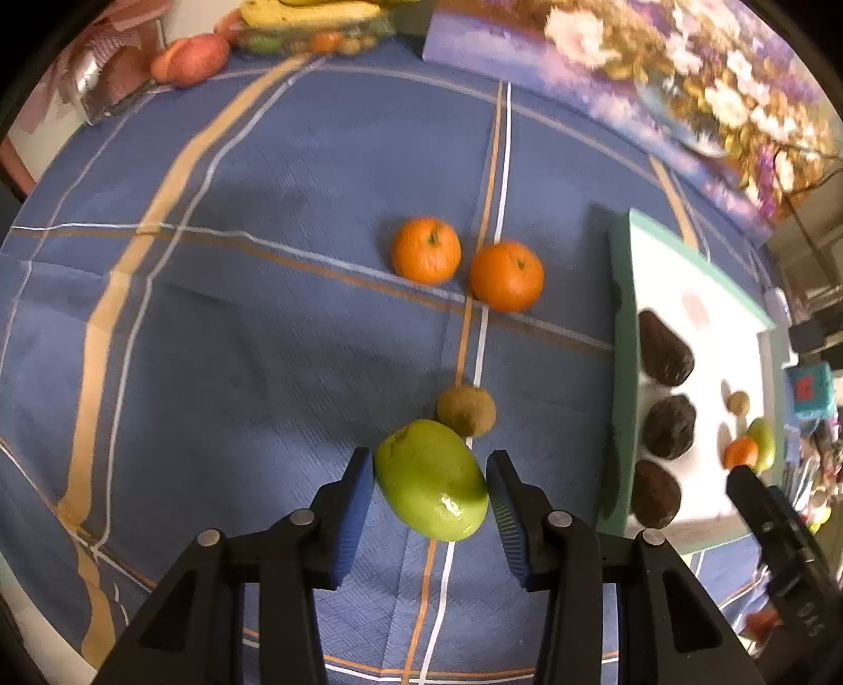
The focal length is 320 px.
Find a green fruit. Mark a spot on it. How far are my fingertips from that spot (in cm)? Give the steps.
Where the fingertips would meet: at (425, 454), depth: about 13.1 cm
Green fruit: at (431, 481), depth: about 10.3 cm
Forward = object depth - fingertip depth = 10.3 - 13.1 = -2.8 cm
Right of the fingertips: about 0.2 cm
Down from the fingertips: about 0.2 cm
Straight-line distance = sqrt(forward^2 + right^2 + down^2) = sqrt((-2.8)^2 + 0.2^2 + 0.2^2) = 2.8 cm
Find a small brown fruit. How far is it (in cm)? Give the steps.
Location: (467, 410)
Opposite edges: (437, 411), (496, 411)
Span in pixels = 496 - 437 = 59 px
Actual span: about 2.7 cm
Distance from the camera = focal length * actual span / span in pixels = 320 * 2.7 / 59 = 14.6 cm
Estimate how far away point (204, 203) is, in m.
0.152
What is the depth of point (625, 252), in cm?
17.3
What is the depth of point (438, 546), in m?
0.139
